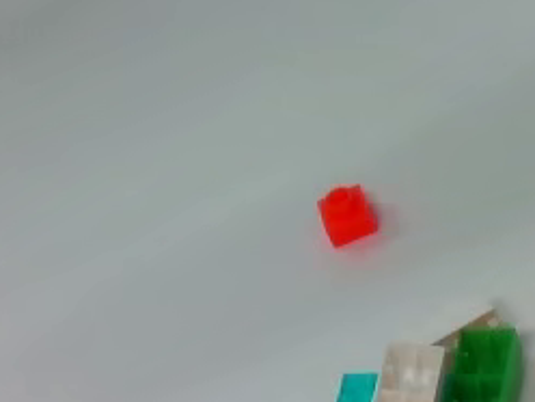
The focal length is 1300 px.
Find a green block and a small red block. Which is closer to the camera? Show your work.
Green block: at (479, 392), depth ≈ 34.8 cm
Small red block: at (350, 217), depth ≈ 42.1 cm
Compare the depths: 34.8 < 42.1
Closer: green block
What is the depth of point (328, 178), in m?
0.452
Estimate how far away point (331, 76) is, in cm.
49.5
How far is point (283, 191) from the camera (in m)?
0.458
